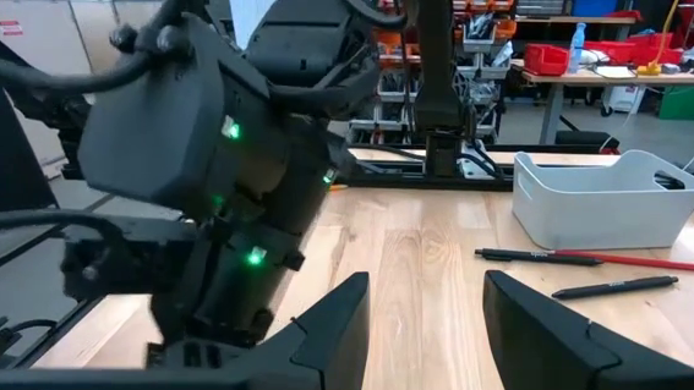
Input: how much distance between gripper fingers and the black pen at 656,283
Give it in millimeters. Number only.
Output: 412
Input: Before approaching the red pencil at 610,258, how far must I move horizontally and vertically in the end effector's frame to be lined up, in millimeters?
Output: 246 right and 146 down
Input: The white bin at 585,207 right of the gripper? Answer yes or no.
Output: Yes.
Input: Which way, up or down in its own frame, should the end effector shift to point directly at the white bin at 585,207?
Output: down
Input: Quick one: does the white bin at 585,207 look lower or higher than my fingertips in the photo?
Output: Higher.
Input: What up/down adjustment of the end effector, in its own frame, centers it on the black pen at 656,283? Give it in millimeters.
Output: 152 down
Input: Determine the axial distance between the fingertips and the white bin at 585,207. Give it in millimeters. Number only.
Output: 324
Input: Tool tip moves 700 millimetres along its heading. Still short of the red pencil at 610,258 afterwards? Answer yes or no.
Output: No.
